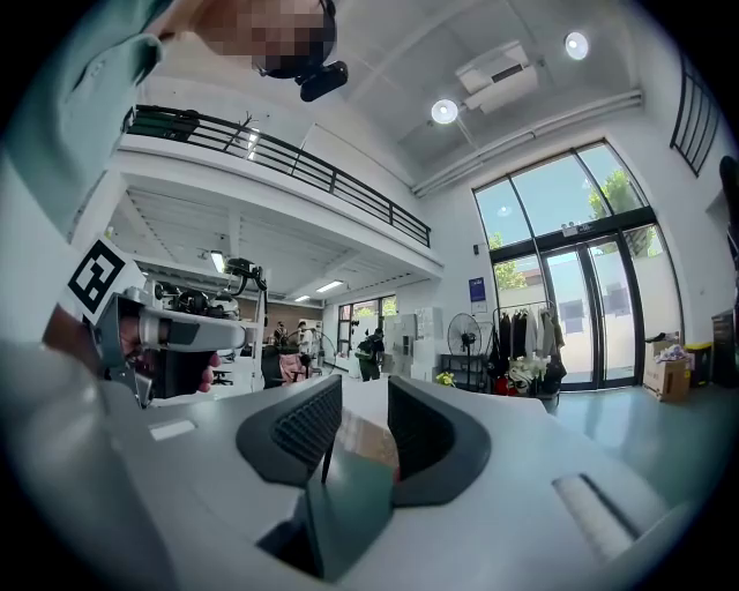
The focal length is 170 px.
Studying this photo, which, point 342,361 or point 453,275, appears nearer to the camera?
point 453,275

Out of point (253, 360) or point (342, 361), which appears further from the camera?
point (342, 361)

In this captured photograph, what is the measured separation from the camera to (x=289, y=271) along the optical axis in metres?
4.19

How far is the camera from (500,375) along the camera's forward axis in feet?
7.42

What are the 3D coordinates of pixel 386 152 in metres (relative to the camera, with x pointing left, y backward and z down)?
(-0.363, -3.397, -3.250)

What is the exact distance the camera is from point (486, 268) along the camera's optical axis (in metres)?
2.93

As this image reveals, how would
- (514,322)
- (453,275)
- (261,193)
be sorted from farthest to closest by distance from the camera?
1. (453,275)
2. (514,322)
3. (261,193)

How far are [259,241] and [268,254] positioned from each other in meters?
0.53

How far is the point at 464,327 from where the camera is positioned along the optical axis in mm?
2587

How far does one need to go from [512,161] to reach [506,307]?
3.13 metres

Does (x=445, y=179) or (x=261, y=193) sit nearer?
(x=261, y=193)

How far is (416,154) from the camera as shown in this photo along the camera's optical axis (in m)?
3.81

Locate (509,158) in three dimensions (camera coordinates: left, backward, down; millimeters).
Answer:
(-3004, -2568, -2888)

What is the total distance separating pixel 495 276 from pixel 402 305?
228.1cm

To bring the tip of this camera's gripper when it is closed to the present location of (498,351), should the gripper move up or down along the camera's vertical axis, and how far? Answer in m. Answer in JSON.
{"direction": "down", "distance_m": 0.930}

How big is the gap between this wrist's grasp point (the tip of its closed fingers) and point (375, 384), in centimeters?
131.8

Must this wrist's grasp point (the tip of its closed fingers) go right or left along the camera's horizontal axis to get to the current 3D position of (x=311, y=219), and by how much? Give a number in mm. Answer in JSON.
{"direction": "left", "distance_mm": 697}

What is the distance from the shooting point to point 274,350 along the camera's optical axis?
2.46 m

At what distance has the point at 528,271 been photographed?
2.52 m

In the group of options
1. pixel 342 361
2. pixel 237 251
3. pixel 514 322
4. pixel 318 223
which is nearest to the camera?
pixel 318 223

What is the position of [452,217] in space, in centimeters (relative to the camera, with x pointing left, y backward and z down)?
(-189.7, -364.8, -174.3)

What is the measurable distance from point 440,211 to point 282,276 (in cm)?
452.7

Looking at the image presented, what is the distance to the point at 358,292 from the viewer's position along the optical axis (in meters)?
5.81

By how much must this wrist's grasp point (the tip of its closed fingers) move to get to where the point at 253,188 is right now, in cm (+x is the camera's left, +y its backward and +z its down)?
(124.7, -137.8, -116.2)

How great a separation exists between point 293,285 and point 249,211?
3967 millimetres

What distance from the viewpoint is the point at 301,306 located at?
6.30 metres

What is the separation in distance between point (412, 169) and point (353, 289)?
4.01 meters
